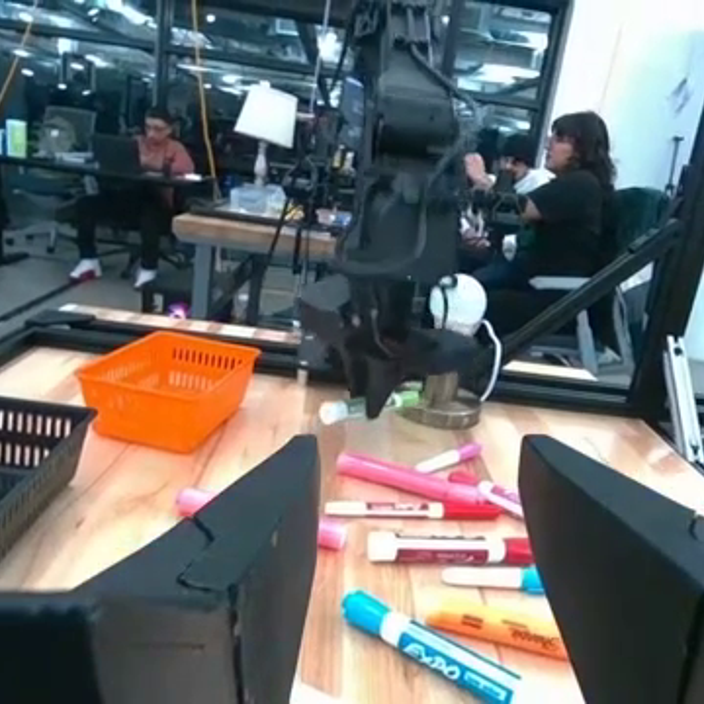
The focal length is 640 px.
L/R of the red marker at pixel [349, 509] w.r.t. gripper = left
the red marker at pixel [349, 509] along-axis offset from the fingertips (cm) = 31.0
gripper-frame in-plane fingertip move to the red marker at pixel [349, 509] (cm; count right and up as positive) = -2.5, -21.2
